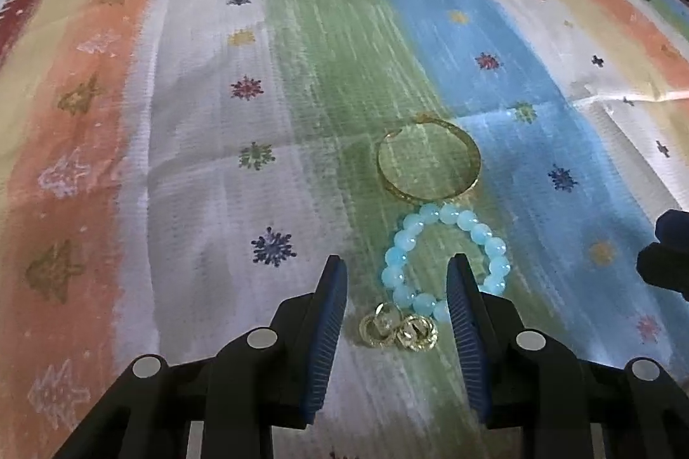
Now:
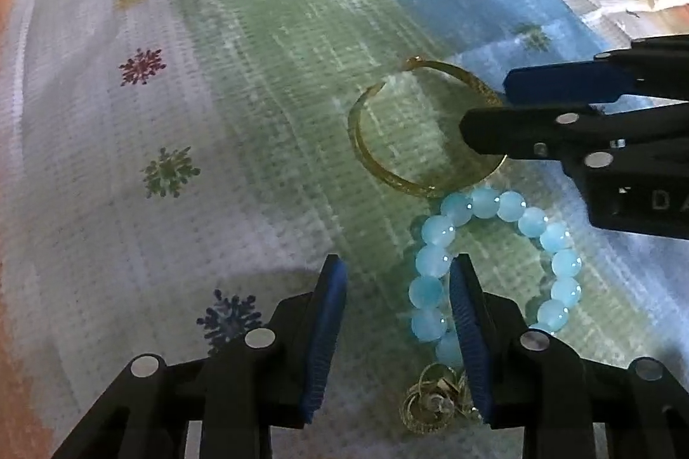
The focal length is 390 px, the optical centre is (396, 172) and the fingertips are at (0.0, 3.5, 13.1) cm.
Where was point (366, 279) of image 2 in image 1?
[362, 242]
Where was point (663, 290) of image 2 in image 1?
[580, 307]
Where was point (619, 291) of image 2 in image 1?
[539, 298]
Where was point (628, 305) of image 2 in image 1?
[545, 309]
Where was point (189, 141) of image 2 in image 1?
[271, 141]
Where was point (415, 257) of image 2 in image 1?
[395, 236]
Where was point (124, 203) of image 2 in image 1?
[222, 167]
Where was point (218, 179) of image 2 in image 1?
[286, 166]
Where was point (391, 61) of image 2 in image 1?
[411, 116]
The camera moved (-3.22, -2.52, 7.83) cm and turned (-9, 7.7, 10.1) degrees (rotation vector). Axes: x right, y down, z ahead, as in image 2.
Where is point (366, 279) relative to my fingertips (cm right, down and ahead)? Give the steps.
Same point in image 1: (362, 242)
Lens distortion: small
Without the rotation = (362, 242) rotated by (9, -7.7, -10.1) degrees = (317, 190)
Parallax in y = 190 - 279 = -89 px
Pixels from centre = 190 - 172 = 18 px
Depth = (focal length · move down - pixels from centre · move ahead) / parallax = (390 · (-2.52) - 18 · 7.83) / (-89) = (-982.8 - 140.94) / (-89) = -1123.74 / (-89) = 12.6 cm
Right of the camera = (x - centre x) · depth / focal length = (366 - 396) · 12.6 / 390 = -1.0 cm
Down from the camera = (y - centre y) · depth / focal length = (279 - 172) · 12.6 / 390 = 3.5 cm
From the fingertips = (right, down, depth) - fingertips = (-1.0, 3.5, 12.6) - (0.0, 3.5, 13.1) = (-1.0, 0.0, -0.5) cm
Between the fingers? yes
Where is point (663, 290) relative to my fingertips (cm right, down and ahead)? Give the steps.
Same point in image 1: (580, 307)
Lens distortion: too large to triangulate
Estimated depth ≈ 14.1 cm
Right of the camera ≈ 12.1 cm
Down from the camera ≈ 5.3 cm
From the fingertips = (right, down, depth) - fingertips = (12.1, 5.3, 14.1) - (0.0, 3.5, 13.1) = (12.1, 1.8, 1.0) cm
Between the fingers? no
